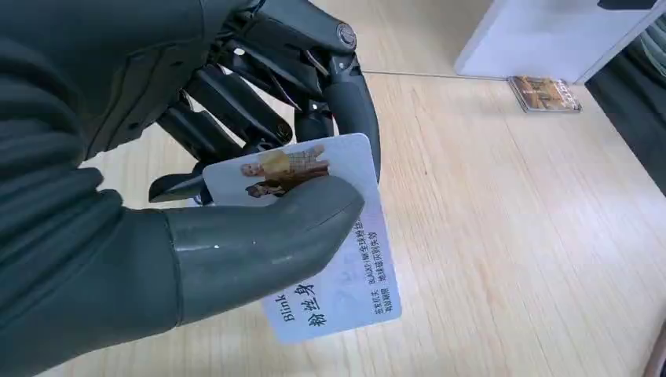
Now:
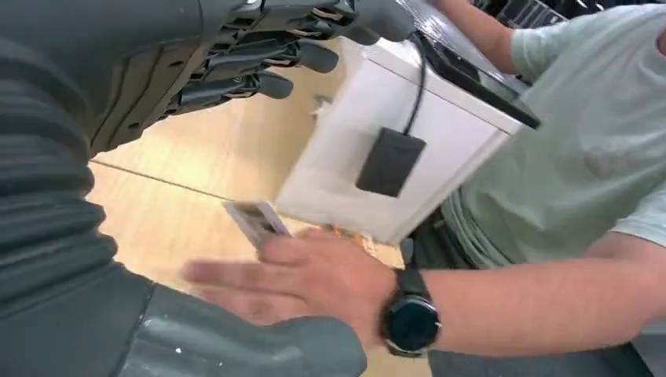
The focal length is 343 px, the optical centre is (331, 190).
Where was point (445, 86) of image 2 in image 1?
out of view
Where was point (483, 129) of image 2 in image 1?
out of view
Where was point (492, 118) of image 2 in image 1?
out of view
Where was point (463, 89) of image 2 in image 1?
out of view
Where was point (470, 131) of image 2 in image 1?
out of view
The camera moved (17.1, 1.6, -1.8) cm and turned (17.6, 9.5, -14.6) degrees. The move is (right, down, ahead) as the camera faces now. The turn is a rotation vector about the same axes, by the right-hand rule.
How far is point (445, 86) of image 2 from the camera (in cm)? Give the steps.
Same point in image 1: out of view, so can't triangulate
Estimated depth ≈ 35.3 cm
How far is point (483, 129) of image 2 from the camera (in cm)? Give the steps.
Same point in image 1: out of view, so can't triangulate
Estimated depth ≈ 39.2 cm
